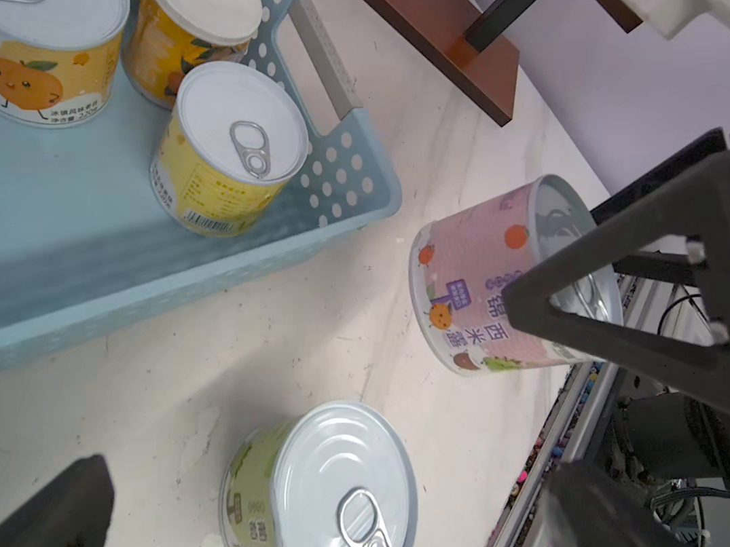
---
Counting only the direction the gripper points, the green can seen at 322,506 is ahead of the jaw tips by 6 cm.
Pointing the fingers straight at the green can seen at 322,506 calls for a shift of 1 cm left and 10 cm down.
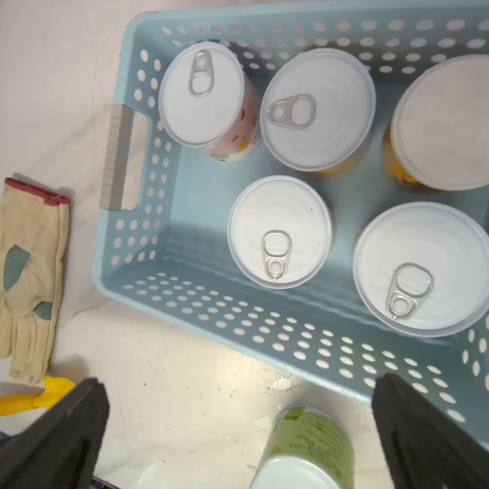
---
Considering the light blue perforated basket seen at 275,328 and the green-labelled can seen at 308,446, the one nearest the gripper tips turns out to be the light blue perforated basket.
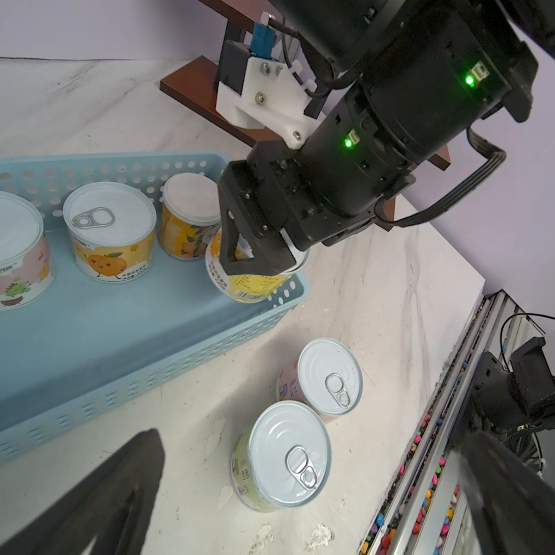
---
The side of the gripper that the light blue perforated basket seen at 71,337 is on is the left.
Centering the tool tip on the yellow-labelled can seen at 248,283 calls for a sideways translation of 6 cm left.
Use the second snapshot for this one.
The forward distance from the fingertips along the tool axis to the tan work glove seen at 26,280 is 24 cm.
